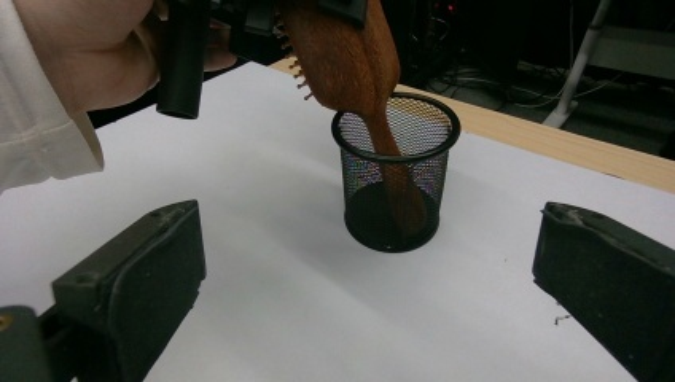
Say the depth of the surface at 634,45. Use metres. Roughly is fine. 1.24
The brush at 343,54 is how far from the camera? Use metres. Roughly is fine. 0.23
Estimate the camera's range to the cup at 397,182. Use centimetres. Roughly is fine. 23
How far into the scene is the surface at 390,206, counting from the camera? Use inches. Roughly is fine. 10
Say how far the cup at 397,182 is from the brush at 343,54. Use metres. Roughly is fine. 0.09
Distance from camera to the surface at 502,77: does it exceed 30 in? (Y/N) Y
